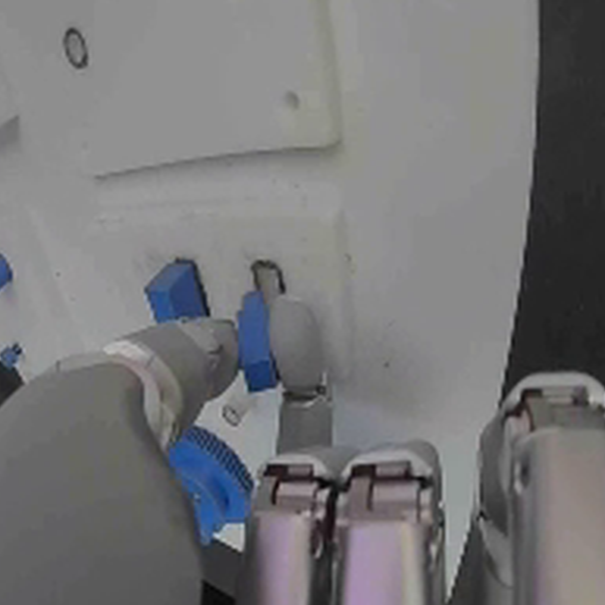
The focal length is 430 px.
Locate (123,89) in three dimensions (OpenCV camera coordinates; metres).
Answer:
(-0.057, -0.060, 0.131)

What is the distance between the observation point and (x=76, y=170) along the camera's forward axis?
0.558 ft

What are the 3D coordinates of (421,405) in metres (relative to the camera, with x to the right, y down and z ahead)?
(0.043, 0.028, 0.147)

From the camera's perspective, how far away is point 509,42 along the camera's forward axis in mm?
88

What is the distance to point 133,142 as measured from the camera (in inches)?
5.51

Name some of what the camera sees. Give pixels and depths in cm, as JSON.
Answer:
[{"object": "small blue peg", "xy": [255, 340], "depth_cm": 13.6}]

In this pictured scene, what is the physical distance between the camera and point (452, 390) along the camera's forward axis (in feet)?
0.453

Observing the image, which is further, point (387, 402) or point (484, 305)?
point (387, 402)

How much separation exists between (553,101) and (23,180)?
22.8 centimetres

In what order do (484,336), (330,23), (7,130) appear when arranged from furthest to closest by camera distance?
1. (7,130)
2. (484,336)
3. (330,23)

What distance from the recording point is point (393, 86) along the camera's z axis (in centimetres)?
10.5

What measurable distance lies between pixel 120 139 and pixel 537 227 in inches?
5.29

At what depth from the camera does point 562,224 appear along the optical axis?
0.346 ft

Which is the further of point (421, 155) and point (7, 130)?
point (7, 130)

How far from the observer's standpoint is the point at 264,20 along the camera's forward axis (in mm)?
103

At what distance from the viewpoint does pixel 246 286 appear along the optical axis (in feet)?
0.488

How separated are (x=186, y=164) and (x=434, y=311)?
0.091 metres

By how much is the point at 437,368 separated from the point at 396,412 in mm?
24
